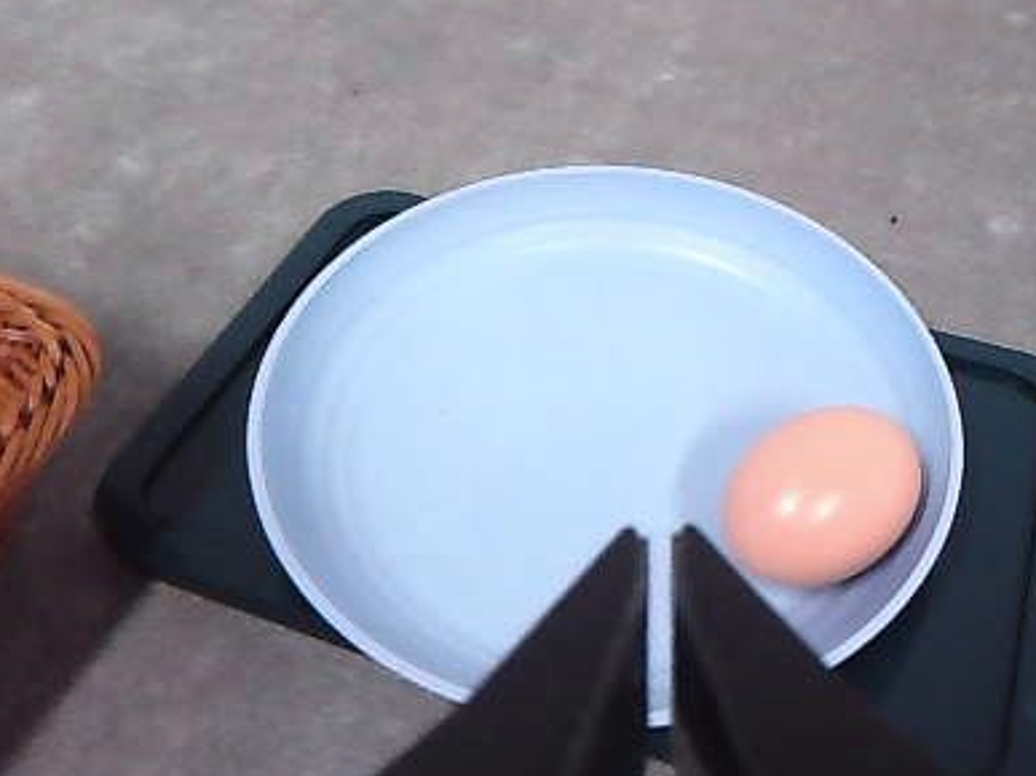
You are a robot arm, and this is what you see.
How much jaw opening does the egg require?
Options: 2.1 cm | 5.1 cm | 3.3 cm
5.1 cm
